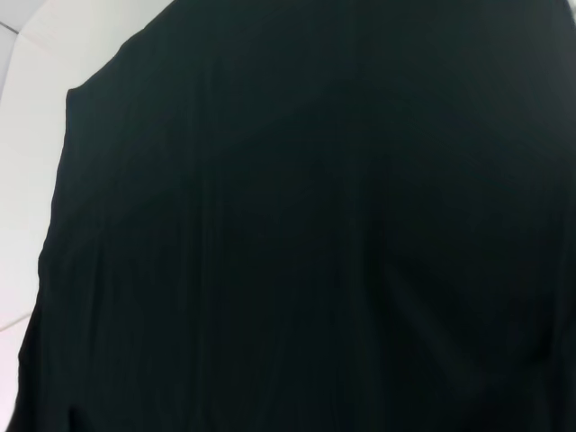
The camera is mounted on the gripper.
**Question:** What's the camera depth reading for the spot at pixel column 275, row 226?
(a) 35.7 centimeters
(b) 21.9 centimeters
(c) 58.4 centimeters
**Answer:** (a)

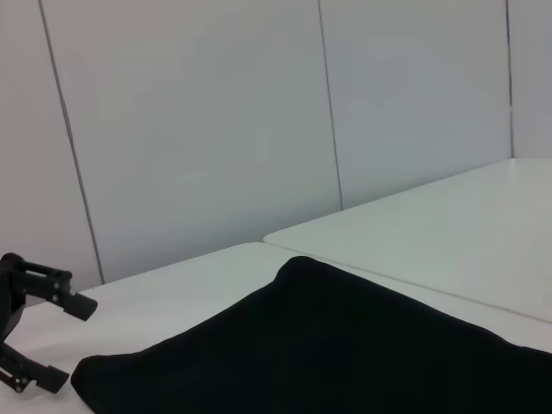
**Question:** What's the camera depth reading for the spot at pixel column 147, row 104?
(a) 130.8 centimeters
(b) 80.5 centimeters
**Answer:** (b)

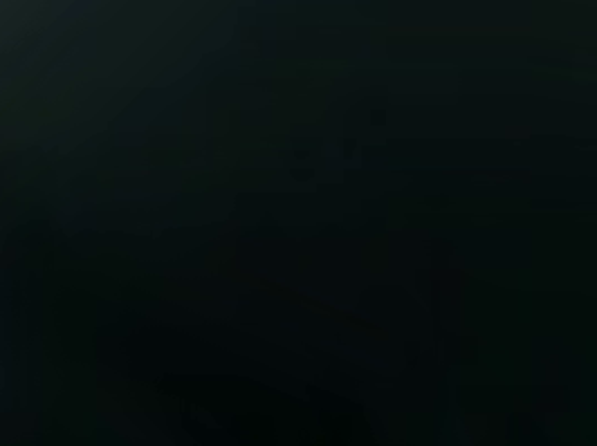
**Question:** What's the camera depth reading for the spot at pixel column 191, row 247?
(a) 13.9 centimeters
(b) 61.9 centimeters
(c) 130.9 centimeters
(d) 29.3 centimeters
**Answer:** (d)

